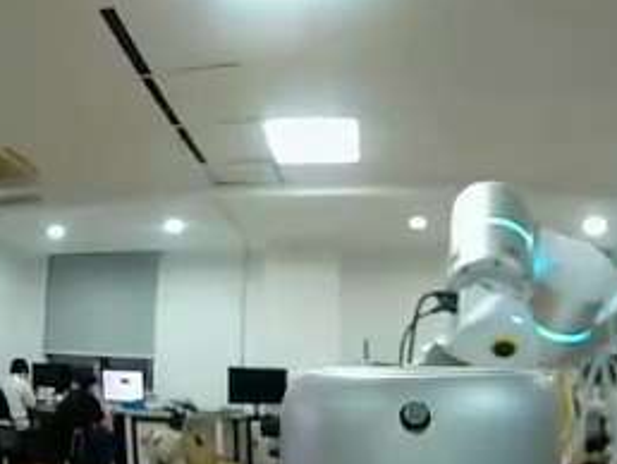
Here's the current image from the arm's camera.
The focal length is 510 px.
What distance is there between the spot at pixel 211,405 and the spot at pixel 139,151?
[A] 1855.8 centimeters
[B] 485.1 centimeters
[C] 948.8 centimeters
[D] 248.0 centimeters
D
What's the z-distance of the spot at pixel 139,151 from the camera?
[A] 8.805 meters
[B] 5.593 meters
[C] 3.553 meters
C
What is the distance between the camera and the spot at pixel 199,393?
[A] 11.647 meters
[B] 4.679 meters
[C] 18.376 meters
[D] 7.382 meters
B
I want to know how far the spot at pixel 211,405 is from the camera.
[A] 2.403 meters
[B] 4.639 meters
B
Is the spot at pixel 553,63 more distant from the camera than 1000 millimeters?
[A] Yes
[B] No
A
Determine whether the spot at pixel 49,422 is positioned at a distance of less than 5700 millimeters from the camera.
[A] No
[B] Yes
B
